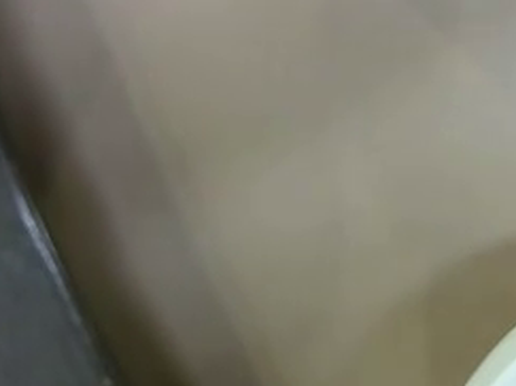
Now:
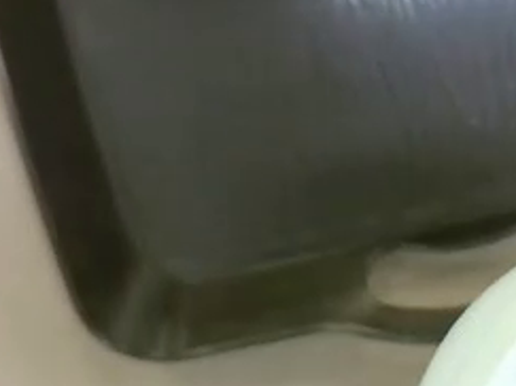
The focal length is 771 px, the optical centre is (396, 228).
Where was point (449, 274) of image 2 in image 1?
out of view
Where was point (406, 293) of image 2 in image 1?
out of view
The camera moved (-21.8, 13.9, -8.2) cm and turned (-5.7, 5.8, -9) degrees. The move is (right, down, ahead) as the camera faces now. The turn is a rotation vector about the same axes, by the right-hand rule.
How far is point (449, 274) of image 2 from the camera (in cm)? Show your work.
Same point in image 1: out of view, so can't triangulate
Depth by eye ≈ 28.5 cm
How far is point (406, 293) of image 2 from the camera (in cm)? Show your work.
Same point in image 1: out of view, so can't triangulate
Depth by eye ≈ 28.0 cm
